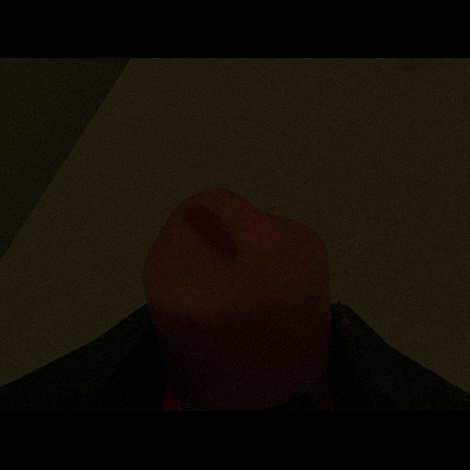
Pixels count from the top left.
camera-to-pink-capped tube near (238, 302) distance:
4.4 inches.
